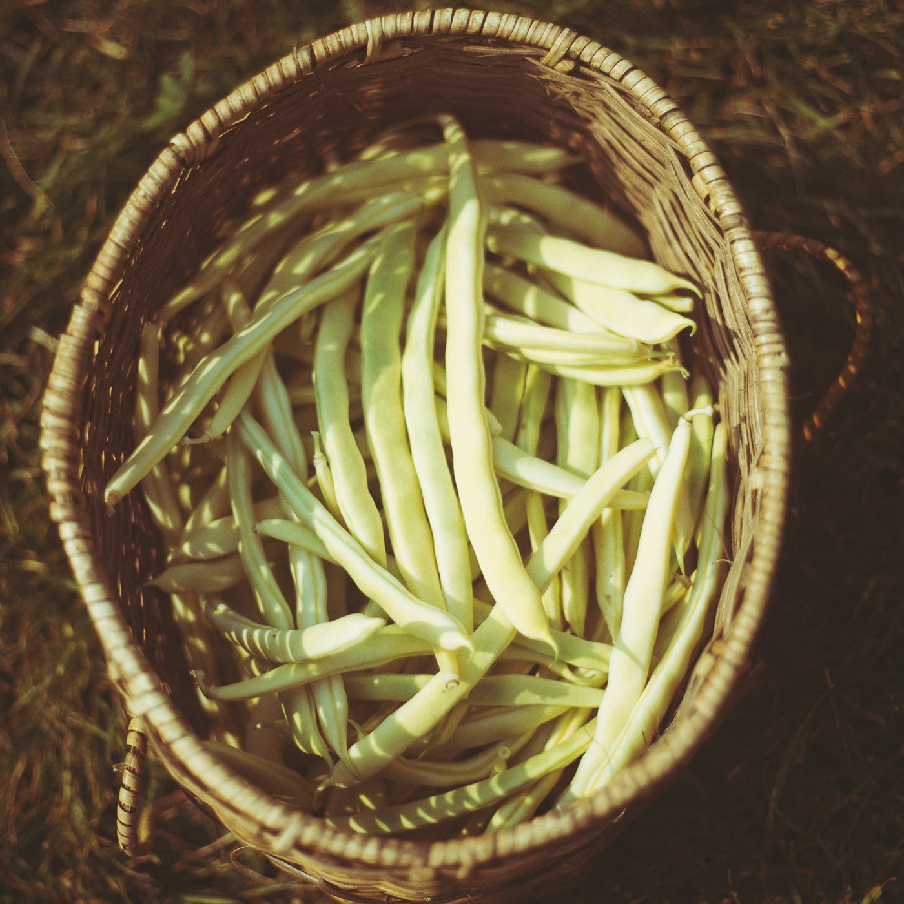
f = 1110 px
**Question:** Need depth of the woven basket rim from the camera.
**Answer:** 13.9 in.

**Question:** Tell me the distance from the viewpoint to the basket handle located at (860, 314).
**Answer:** 15.4 in.

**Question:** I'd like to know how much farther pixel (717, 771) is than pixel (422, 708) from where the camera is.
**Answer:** 3.4 in.

